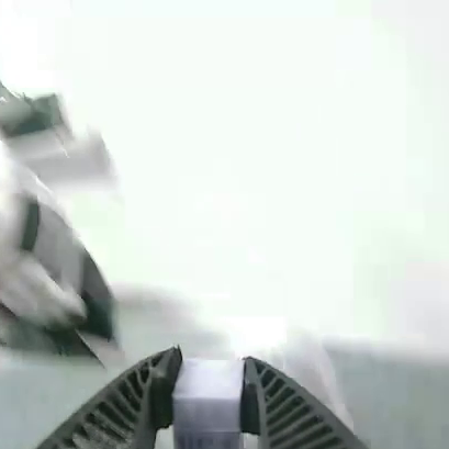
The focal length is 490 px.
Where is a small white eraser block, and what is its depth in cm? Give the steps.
Pixel: (208, 423)
Endpoints: (174, 442), (243, 442)
Size in pixels = 243 − 174 = 69 px
Physical size ≈ 1.7 cm
Depth = focal length × physical size ÷ size in pixels = 490 × 1.7 ÷ 69 = 12.1 cm
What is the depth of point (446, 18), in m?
0.414
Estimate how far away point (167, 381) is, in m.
0.114
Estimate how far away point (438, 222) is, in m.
0.479
